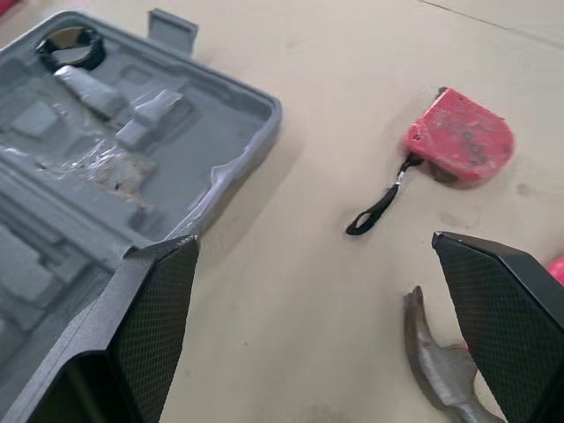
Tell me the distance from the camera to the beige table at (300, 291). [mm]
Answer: 175 millimeters
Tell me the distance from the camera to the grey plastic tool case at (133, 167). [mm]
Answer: 207 millimeters
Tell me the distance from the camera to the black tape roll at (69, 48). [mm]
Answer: 258 millimeters
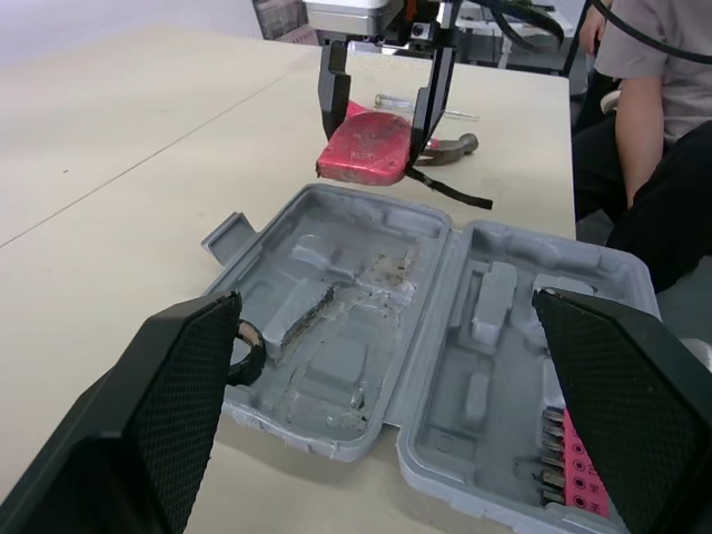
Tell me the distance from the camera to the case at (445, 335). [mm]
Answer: 236 millimeters
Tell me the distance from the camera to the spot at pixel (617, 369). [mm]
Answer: 71 millimeters
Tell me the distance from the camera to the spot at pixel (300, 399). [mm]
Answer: 217 millimeters
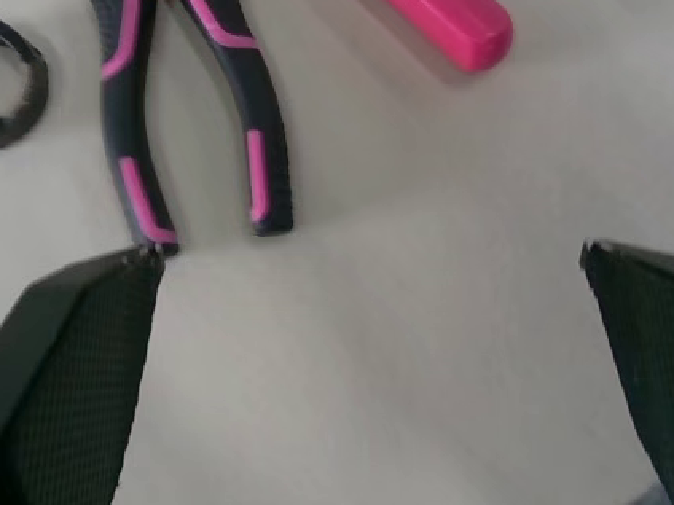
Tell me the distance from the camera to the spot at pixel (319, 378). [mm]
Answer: 201 millimeters
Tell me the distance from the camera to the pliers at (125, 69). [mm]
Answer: 187 millimeters
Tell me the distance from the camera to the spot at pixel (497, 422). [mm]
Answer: 200 millimeters
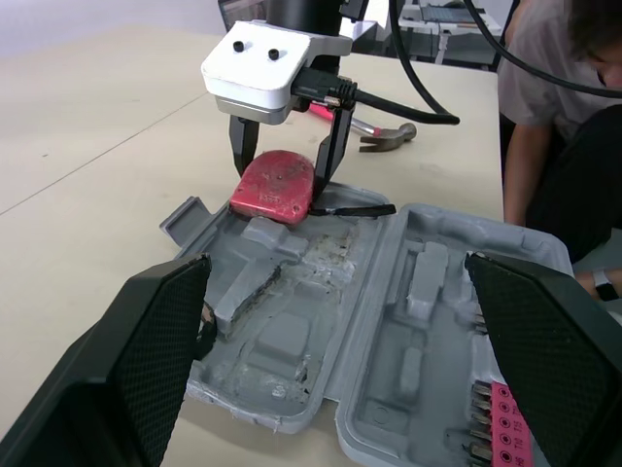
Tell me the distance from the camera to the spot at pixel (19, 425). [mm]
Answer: 53 millimeters
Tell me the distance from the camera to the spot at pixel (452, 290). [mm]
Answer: 246 millimeters
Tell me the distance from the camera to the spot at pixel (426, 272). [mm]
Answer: 250 millimeters
